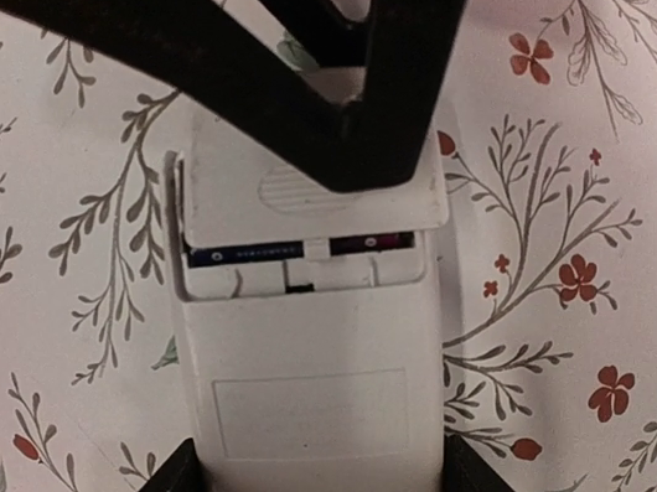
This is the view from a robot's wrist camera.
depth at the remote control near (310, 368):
7.8 cm.
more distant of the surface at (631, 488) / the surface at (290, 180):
The surface at (631, 488).
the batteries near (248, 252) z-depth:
7.7 cm.
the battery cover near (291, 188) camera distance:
7.5 cm.
